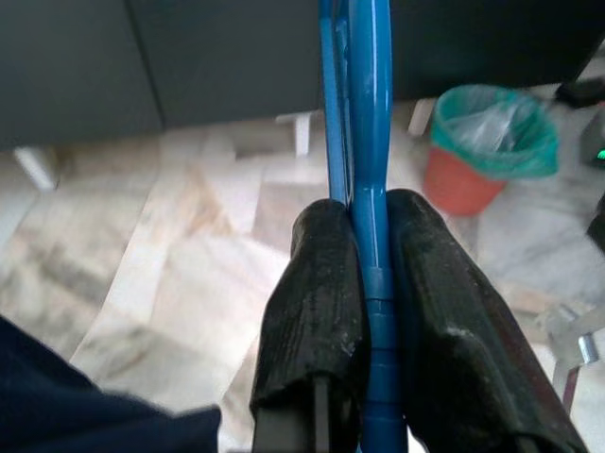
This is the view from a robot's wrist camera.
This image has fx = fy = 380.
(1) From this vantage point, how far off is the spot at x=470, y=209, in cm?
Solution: 99.5 centimetres
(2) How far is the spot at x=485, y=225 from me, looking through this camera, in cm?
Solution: 101.8 centimetres
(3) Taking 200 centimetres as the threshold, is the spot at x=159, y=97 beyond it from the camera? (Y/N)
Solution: N
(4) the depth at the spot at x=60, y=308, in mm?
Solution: 858 millimetres
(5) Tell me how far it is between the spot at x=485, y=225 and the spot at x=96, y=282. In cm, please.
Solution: 99.5 centimetres
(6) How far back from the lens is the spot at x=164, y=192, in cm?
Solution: 105.6 centimetres
